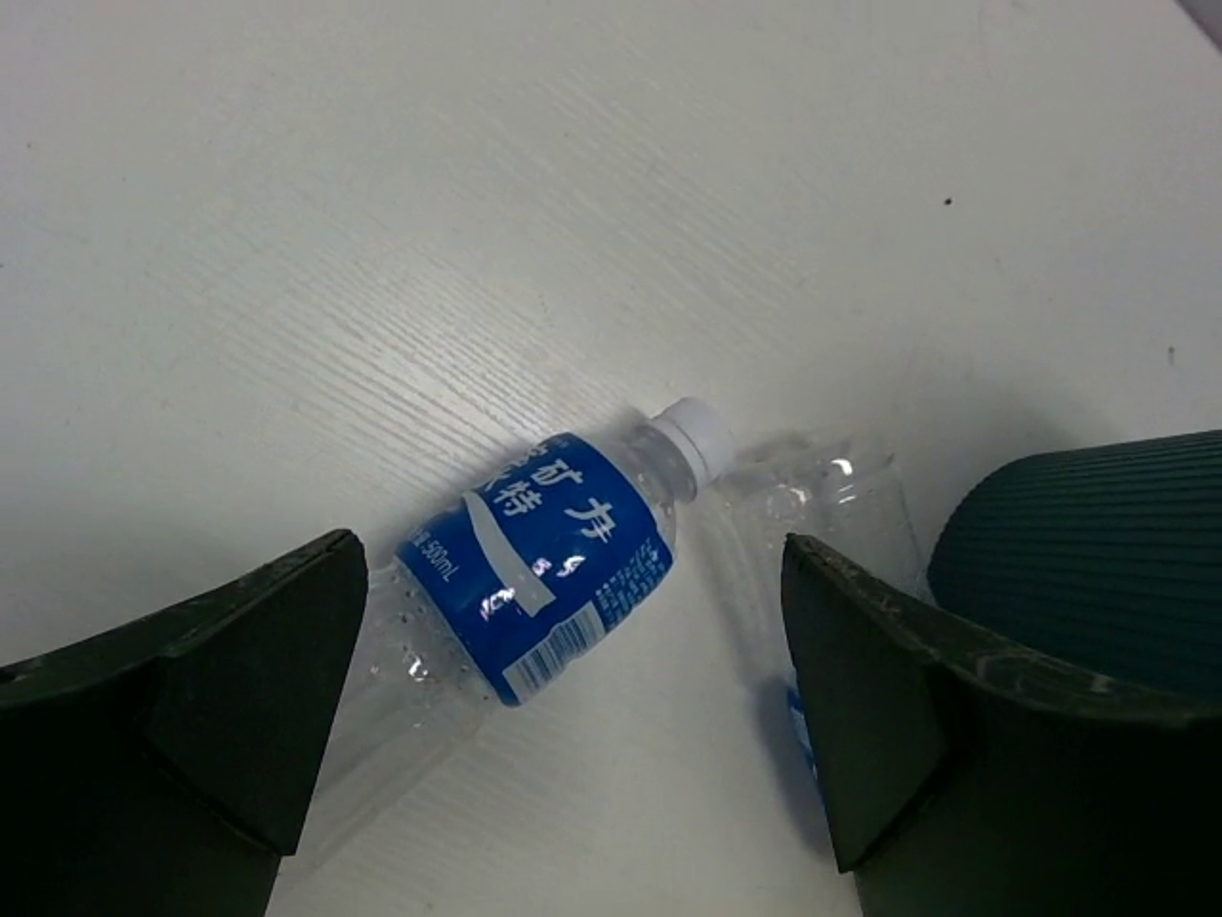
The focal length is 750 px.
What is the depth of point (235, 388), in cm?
24.8
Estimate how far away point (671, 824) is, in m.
0.29
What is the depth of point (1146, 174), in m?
0.39
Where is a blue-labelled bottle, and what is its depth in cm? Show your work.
Position in the image: (541, 558)
Edge pixels: (420, 527), (544, 687)
Apparent span = √((544 − 420)² + (687 − 527)²) = 202 px
Physical span ≈ 6.0 cm
Distance = focal length × physical span / apparent span = 750 × 6.0 / 202 = 22.3 cm
